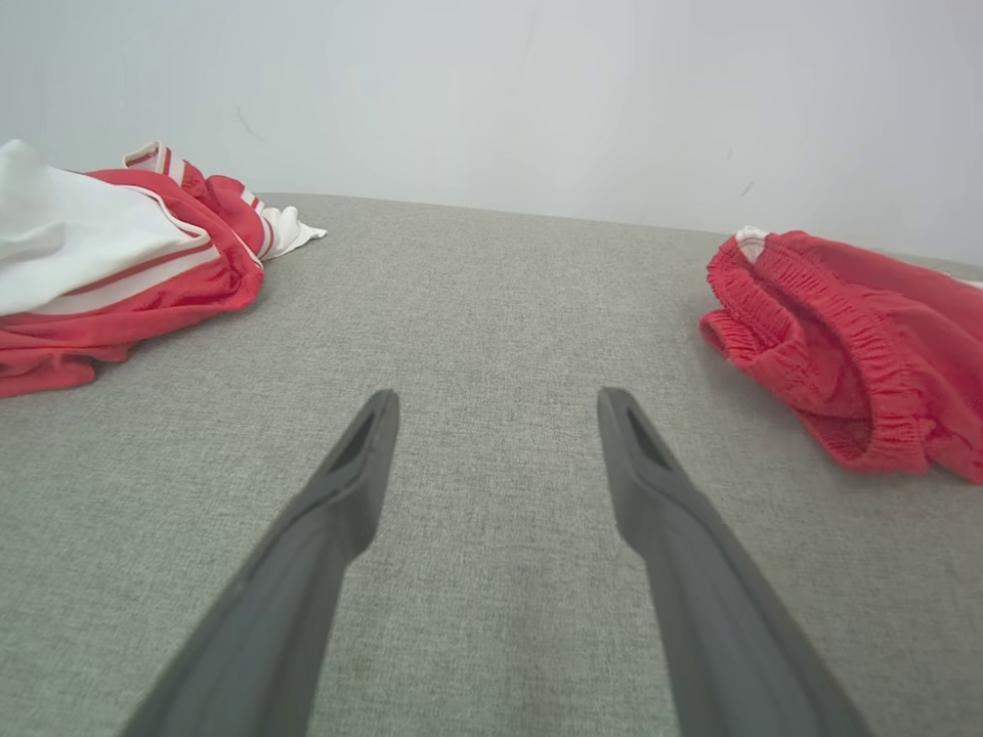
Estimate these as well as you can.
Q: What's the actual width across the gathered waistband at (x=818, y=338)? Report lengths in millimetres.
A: Roughly 48 mm.
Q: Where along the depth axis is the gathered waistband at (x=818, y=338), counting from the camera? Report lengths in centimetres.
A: Roughly 21.3 cm.
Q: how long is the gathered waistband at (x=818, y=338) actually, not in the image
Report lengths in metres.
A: Roughly 0.122 m.
